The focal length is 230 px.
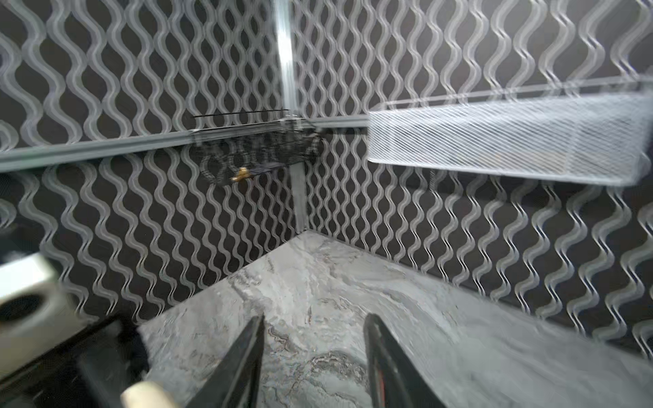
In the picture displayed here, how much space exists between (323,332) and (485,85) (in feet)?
1.945

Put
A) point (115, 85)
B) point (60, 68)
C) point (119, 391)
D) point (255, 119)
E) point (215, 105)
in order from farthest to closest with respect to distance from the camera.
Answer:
1. point (255, 119)
2. point (215, 105)
3. point (115, 85)
4. point (60, 68)
5. point (119, 391)

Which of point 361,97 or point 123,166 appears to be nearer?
point 123,166

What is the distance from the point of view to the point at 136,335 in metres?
0.192

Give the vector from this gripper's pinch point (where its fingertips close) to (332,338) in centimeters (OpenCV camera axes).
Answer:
(3.8, 22.1, 37.8)

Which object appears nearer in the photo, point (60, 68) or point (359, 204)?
point (60, 68)

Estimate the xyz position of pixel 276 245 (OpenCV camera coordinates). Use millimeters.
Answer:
(-153, 178, 911)

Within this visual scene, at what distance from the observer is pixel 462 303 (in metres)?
0.530

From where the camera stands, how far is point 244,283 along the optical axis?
656 millimetres

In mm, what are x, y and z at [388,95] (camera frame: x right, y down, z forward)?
(198, -257, 608)

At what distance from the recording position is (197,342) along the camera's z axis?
0.489 meters

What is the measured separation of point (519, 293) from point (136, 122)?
950 mm

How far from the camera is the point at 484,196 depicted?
527 millimetres

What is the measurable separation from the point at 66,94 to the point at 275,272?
0.589 m

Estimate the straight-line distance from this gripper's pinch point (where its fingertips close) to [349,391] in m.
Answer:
0.388

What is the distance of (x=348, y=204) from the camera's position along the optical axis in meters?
0.805

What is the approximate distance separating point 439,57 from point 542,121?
26.2 cm

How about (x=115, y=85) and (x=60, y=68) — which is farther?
(x=115, y=85)

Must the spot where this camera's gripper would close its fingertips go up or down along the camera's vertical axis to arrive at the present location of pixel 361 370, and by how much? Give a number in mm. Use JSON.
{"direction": "down", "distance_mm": 240}

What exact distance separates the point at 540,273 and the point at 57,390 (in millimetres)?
737

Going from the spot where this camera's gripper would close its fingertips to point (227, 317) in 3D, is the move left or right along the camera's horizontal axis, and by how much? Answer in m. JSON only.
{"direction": "left", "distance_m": 0.206}

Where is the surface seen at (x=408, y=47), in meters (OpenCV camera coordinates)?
(0.226, -0.342, 0.549)

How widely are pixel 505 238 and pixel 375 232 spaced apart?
33.3cm

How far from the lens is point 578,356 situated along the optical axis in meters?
0.405

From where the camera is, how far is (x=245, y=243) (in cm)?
79.9

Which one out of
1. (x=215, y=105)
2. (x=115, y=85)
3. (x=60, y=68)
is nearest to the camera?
(x=60, y=68)

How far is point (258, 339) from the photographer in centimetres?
8.2
